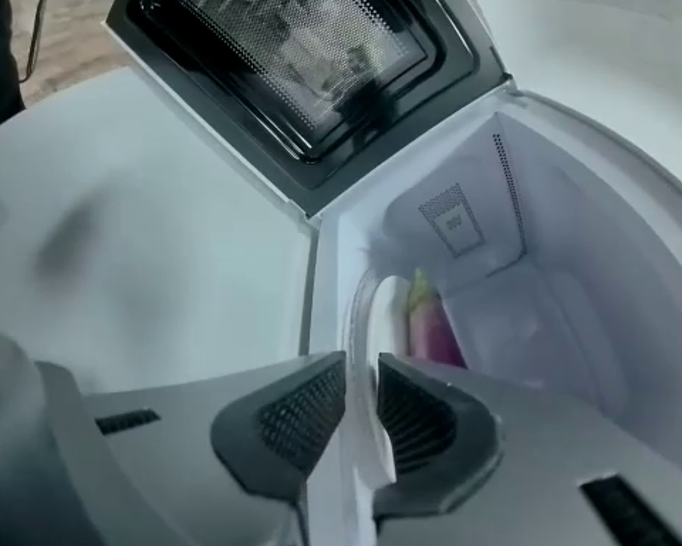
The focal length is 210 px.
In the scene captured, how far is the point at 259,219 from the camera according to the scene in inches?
7.91

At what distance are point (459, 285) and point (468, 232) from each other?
0.110 metres

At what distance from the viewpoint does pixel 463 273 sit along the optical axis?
331mm

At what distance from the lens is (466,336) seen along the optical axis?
1.027ft

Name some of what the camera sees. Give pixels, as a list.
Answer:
- purple eggplant (439,326)
- pale plate (365,309)

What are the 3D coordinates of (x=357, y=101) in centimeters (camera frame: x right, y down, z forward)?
(1.1, -14.9, 15.3)

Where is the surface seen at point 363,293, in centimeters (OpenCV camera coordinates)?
(1.8, 1.7, 17.4)

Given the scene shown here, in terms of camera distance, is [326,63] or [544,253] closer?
[326,63]

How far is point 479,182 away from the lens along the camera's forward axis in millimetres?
192

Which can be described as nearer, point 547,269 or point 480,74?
point 480,74

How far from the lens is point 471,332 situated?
312 millimetres

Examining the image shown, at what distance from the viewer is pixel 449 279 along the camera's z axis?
0.345 meters

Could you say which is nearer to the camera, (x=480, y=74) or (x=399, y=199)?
(x=480, y=74)

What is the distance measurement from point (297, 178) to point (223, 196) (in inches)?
2.85

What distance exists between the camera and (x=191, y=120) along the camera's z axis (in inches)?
6.35

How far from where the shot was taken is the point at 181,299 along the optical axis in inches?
4.93

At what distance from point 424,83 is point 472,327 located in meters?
0.344

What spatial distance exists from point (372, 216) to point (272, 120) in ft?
0.455
